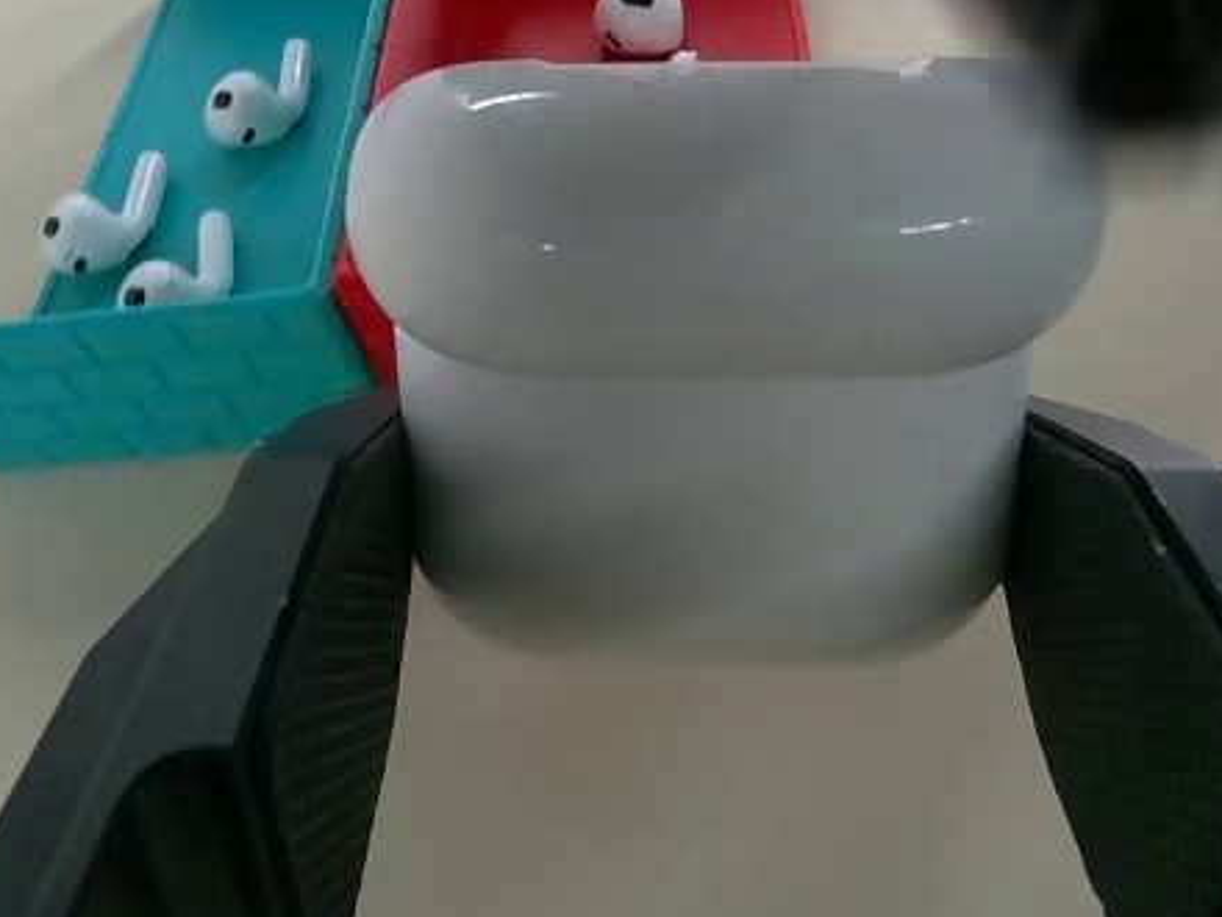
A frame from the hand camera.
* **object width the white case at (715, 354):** 4.9 centimeters
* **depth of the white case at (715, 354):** 7.7 centimeters
